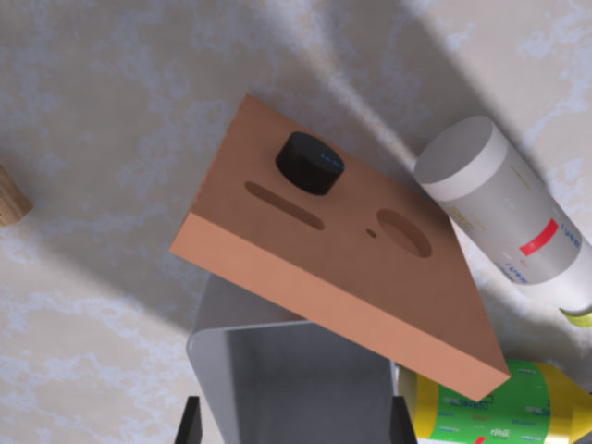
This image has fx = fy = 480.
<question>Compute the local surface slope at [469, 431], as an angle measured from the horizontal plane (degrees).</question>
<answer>6</answer>
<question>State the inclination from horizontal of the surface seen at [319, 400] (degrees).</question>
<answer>90</answer>
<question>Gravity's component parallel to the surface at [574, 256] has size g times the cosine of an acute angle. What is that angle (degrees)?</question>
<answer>53</answer>
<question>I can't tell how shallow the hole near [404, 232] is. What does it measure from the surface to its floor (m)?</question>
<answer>0.009</answer>
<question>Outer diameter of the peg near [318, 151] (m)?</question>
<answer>0.033</answer>
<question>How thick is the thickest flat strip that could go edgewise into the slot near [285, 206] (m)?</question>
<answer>0.011</answer>
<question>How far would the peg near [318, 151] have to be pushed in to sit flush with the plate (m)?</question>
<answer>0.015</answer>
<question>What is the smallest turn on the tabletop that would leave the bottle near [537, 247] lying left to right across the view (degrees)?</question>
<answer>46</answer>
